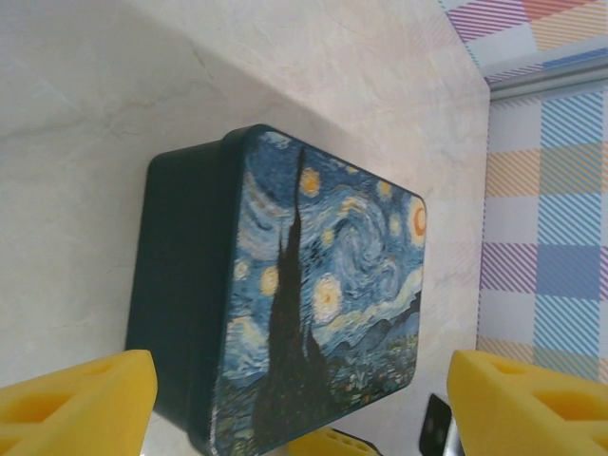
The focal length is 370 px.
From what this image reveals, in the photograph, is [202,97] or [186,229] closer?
[186,229]

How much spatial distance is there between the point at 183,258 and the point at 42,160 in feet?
0.235

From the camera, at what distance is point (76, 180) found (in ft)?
0.532

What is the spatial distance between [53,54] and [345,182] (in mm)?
139

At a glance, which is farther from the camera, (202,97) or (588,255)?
(588,255)

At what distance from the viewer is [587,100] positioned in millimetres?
640

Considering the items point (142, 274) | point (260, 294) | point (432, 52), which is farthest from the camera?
point (432, 52)

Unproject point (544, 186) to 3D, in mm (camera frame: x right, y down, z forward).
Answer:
(442, -76, 663)

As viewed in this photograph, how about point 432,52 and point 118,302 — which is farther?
point 432,52

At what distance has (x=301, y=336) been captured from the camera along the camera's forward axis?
16.3 centimetres

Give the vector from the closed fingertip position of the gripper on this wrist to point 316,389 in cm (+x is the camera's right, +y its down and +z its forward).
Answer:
(0.8, 3.9, 8.0)

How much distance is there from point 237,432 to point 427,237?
38.0 cm

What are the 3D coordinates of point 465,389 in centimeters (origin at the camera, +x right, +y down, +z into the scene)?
(3.8, 3.7, 8.5)

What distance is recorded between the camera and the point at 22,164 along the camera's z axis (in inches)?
5.79

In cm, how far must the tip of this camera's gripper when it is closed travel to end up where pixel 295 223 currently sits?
7.6

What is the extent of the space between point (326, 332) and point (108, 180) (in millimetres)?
124

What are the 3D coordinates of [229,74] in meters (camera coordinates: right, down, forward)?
(-0.042, -0.094, 0.225)

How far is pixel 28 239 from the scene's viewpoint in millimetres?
149

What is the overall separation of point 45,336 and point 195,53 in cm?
16.0

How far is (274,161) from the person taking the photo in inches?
5.85

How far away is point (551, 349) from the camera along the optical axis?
617 millimetres

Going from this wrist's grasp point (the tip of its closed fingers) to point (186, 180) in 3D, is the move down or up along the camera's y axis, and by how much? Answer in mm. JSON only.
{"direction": "up", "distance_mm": 56}

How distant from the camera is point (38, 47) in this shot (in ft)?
0.495

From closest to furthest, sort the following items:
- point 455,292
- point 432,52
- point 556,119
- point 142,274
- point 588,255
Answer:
point 142,274 → point 432,52 → point 455,292 → point 588,255 → point 556,119

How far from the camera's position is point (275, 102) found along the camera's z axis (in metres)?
0.256

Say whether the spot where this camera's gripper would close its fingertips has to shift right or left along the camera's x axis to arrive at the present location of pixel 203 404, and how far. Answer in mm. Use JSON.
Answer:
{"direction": "left", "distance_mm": 34}

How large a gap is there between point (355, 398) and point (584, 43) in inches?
27.16
